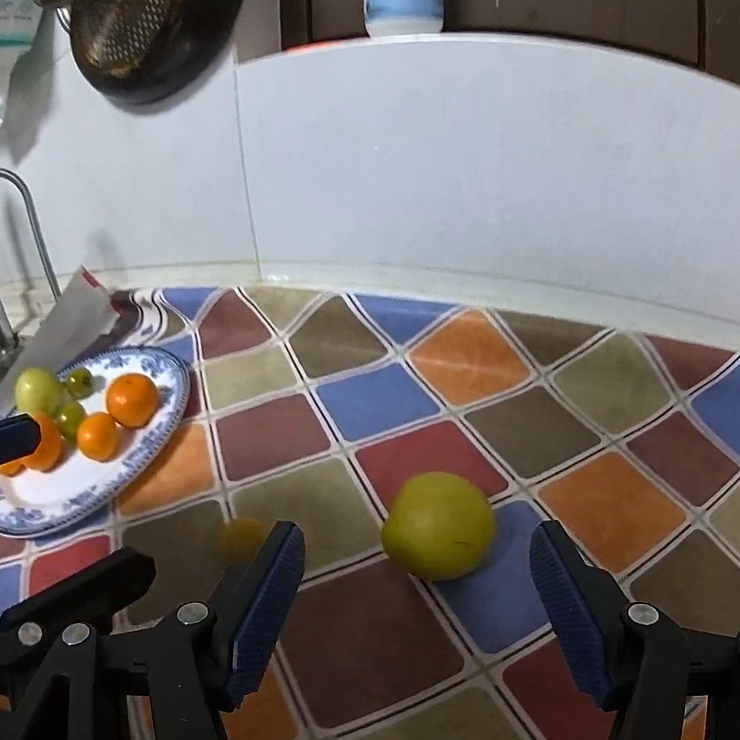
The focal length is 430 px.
Before I do anything, I need to know how wide the green apple at (440, 524) is. I need it in mm. Reply in plain English. -> In reality, the green apple at (440, 524) is 46 mm wide.
